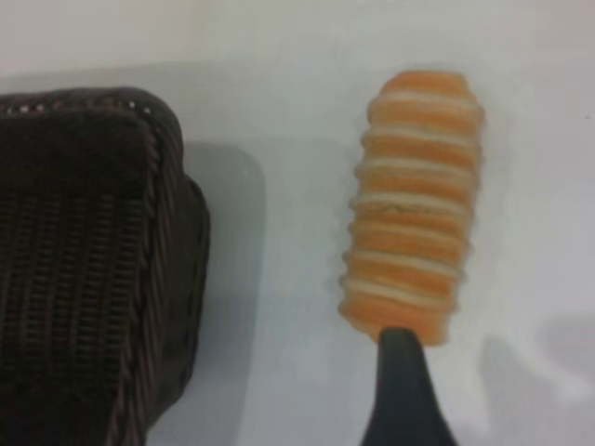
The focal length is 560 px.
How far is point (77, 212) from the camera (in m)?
0.380
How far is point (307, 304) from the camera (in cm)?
33.1
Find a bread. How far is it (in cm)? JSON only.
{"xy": [416, 172], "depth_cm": 28.5}
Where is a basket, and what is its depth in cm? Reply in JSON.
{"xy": [104, 217], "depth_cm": 37.3}
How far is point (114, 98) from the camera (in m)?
0.274
